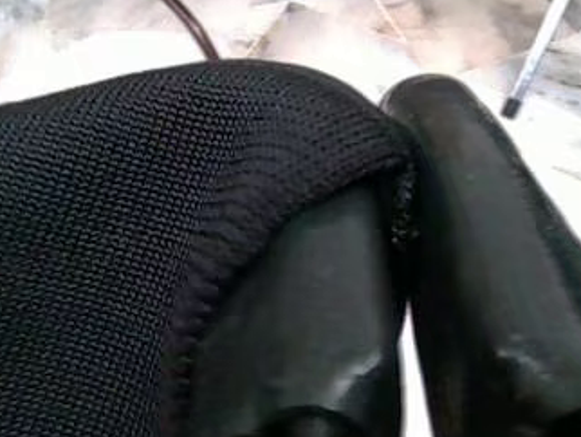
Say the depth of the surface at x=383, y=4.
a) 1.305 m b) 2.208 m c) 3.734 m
a

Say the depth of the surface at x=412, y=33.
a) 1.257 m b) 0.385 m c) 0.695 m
a

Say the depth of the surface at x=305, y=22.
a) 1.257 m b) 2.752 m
a

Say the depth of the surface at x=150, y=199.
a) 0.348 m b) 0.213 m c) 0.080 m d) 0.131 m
c

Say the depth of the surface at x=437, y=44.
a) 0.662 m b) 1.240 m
b

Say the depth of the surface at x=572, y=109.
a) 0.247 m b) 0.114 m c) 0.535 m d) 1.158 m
d

